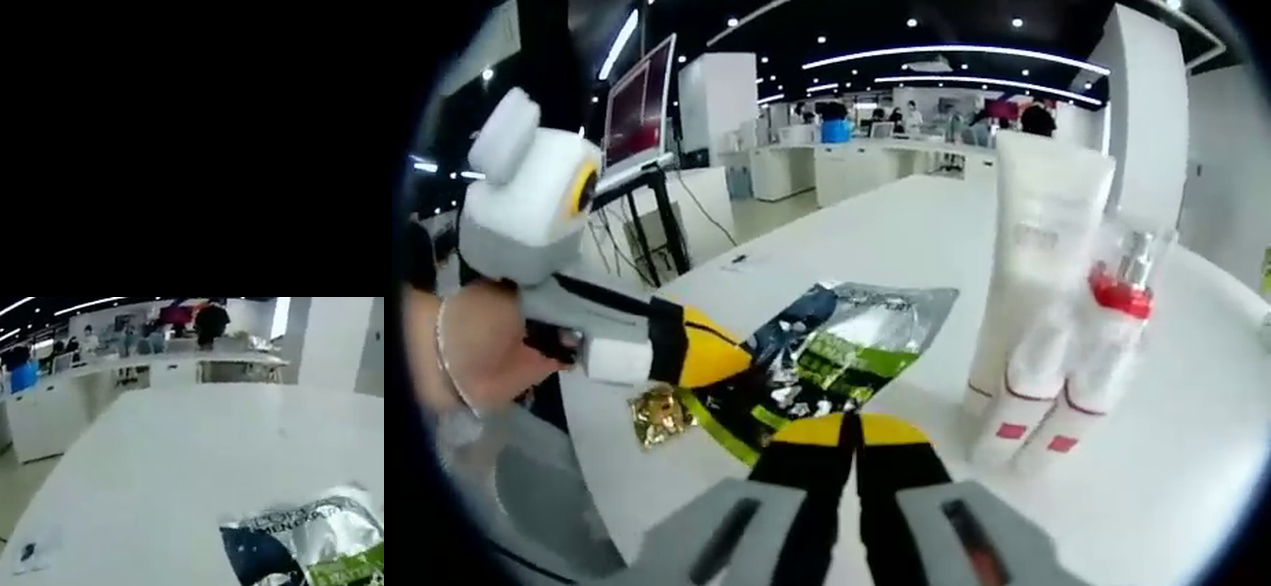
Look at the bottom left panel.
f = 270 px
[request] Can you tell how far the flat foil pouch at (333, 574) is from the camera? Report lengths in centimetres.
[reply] Looks like 11.0 cm.
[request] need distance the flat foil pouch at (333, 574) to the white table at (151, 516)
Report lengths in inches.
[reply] Approximately 8.8 in.
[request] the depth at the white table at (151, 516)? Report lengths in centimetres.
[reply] 29.9 cm or so.
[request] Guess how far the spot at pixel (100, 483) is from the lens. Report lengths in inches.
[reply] Looks like 15.1 in.
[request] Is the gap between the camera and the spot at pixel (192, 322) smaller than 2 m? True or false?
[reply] false
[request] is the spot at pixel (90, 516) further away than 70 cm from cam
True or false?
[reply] false
